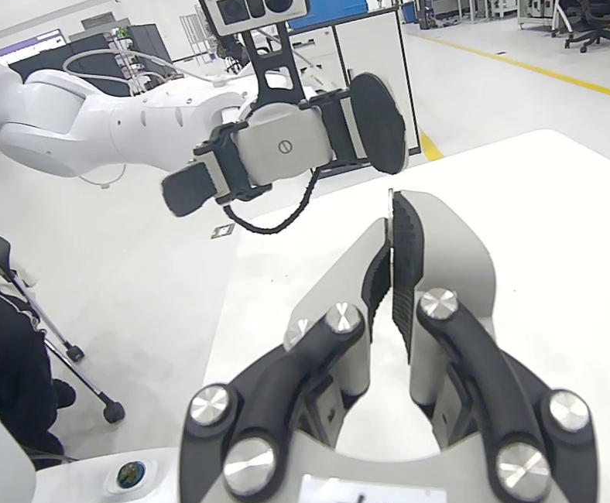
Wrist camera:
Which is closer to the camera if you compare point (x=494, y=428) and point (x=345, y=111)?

point (x=494, y=428)

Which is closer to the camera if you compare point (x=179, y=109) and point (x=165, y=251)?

point (x=179, y=109)

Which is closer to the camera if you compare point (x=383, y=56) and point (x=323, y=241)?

point (x=323, y=241)

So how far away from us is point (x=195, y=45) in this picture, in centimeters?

652.1 centimetres

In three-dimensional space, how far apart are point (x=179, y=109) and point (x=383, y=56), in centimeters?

193.8 centimetres

